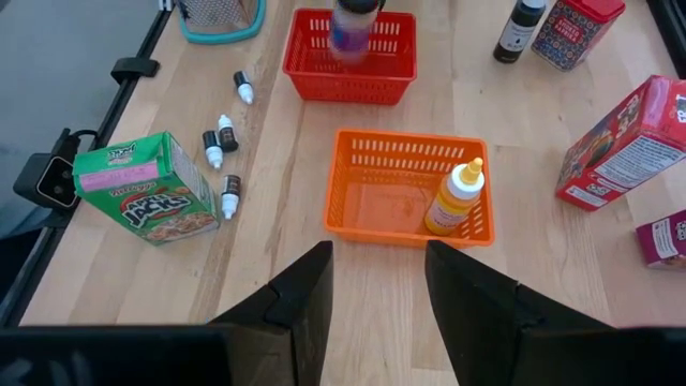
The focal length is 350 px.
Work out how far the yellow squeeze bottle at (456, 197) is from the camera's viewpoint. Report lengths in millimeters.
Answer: about 290 millimeters
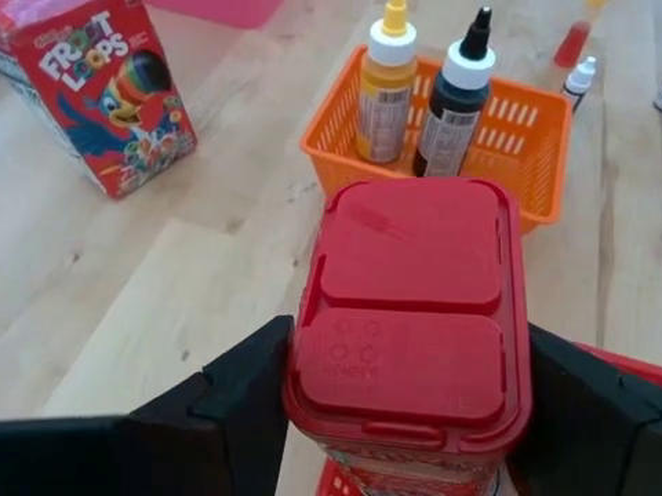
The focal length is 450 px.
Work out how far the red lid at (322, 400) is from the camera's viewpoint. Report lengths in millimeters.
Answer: about 81 millimeters
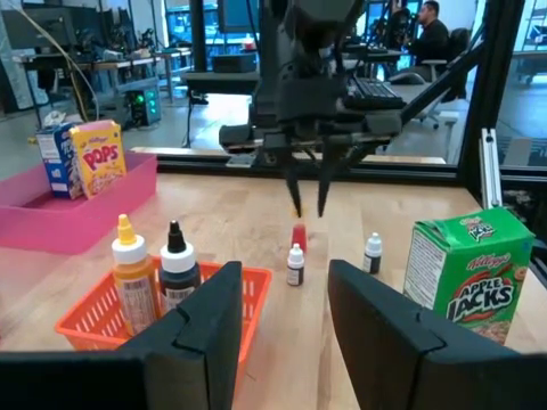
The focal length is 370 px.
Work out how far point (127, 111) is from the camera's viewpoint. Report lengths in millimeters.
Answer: about 4573 millimeters
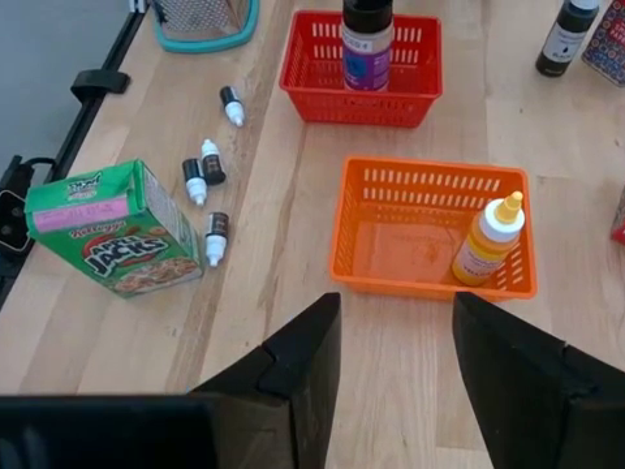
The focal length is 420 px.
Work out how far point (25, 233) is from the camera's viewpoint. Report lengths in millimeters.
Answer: about 402 millimeters
